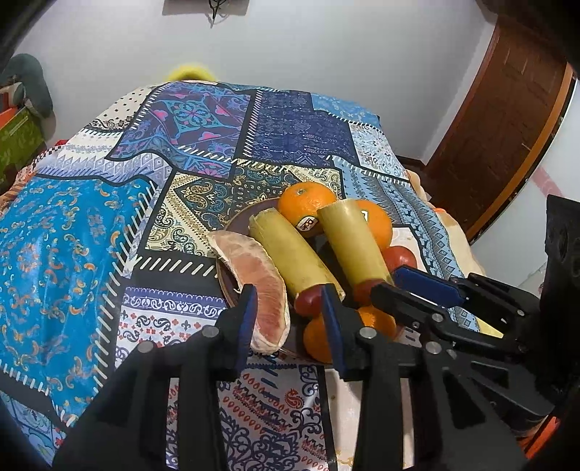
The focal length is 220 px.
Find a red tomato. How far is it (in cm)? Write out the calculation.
Position in the image: (309, 301)
Endpoints: (306, 316), (309, 287)
Apparent size = √((309 - 306)² + (316 - 287)²) = 29 px
Actual size ≈ 2.0 cm
Distance from the camera = focal length · actual size / apparent size = 220 · 2.0 / 29 = 15.2 cm
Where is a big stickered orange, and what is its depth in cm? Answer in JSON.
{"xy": [301, 200], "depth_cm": 21.1}
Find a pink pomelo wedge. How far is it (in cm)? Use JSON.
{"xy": [246, 259], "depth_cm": 16.0}
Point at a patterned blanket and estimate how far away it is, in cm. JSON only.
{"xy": [109, 260], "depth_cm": 14.5}
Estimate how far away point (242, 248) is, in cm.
16.8
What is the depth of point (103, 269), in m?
0.14
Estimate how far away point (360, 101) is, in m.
1.26
